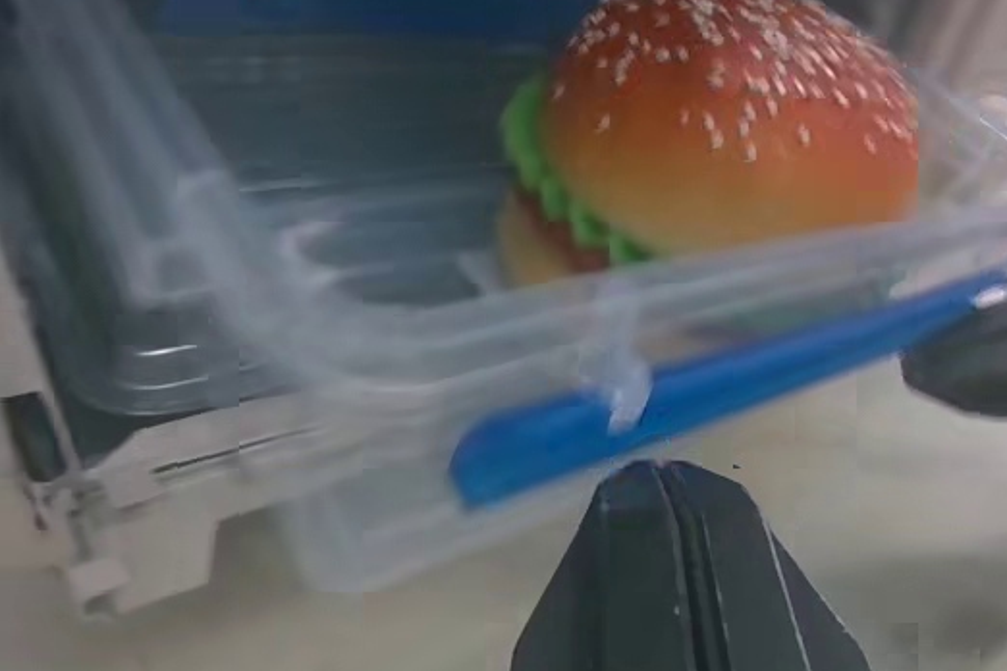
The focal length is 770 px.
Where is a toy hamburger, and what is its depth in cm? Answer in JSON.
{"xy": [714, 114], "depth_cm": 16.5}
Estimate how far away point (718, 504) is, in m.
0.08
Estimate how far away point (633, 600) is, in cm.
6.7
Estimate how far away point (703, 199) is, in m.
0.17
